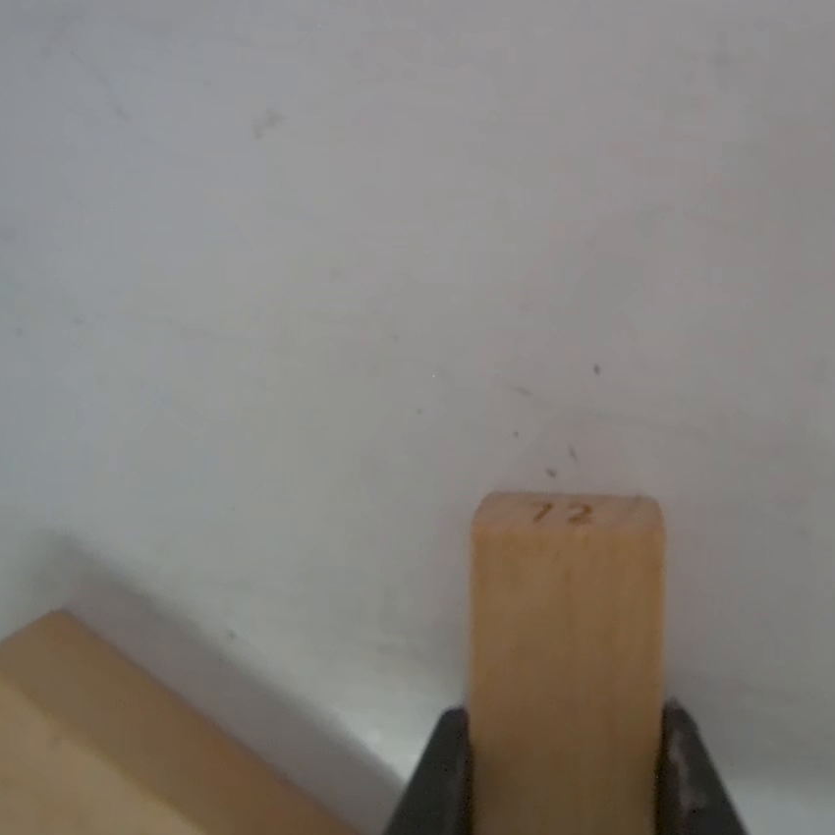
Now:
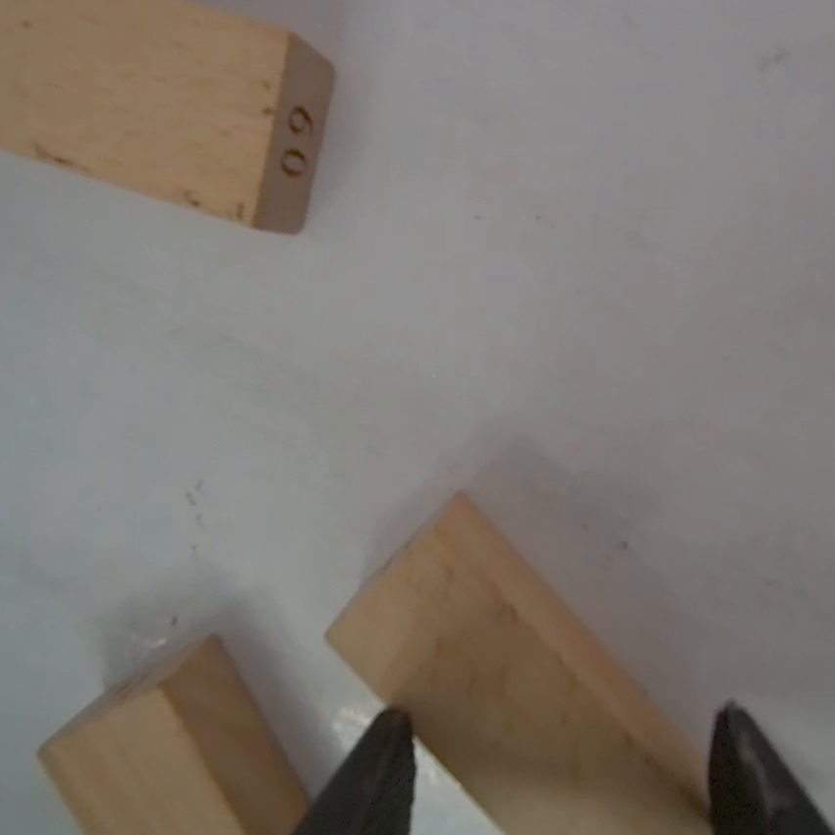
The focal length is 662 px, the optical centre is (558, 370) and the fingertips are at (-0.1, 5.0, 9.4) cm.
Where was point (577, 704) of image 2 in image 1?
[154, 820]
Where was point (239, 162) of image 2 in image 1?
out of view
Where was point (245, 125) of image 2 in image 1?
out of view
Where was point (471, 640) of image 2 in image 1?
[35, 774]
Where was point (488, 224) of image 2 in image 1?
[31, 337]
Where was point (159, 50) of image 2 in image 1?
out of view
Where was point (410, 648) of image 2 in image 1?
out of view
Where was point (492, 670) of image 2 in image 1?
[63, 799]
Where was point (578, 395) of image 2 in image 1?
[152, 493]
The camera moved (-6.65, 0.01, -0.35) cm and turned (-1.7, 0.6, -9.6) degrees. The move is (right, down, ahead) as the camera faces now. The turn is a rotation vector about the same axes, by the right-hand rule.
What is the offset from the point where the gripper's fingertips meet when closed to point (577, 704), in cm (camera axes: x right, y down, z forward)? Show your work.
In image 1: (154, 820)
Lens distortion: small
Without the rotation = (154, 820) rotated by (1.7, -0.6, 9.6) degrees = (85, 722)
Shift in x = 85 - 577 = -492 px
Pixels from centre = 85 - 558 = -473 px
Depth = (focal length · move right - pixels from centre · move ahead) / shift = (662 · (-6.65) - (-473) · (-0.35)) / (-492) = (-4402.3 - 165.55) / (-492) = -4567.85 / (-492) = 9.3 cm
Right of the camera ≈ 0.3 cm
Down from the camera ≈ 4.4 cm
Offset = (right, down, depth) - fingertips = (0.3, 4.4, 9.3) - (-0.1, 5.0, 9.4) = (0.4, -0.6, -0.1) cm
Between the fingers? yes
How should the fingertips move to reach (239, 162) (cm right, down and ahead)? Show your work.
In image 1: out of view, so can't triangulate
Depth ≈ 8.7 cm
Right of the camera ≈ -4.2 cm
Down from the camera ≈ -2.5 cm
Offset = (right, down, depth) - fingertips = (-4.2, -2.5, 8.7) - (-0.1, 5.0, 9.4) = (-4.1, -7.5, -0.7) cm
Between the fingers? no
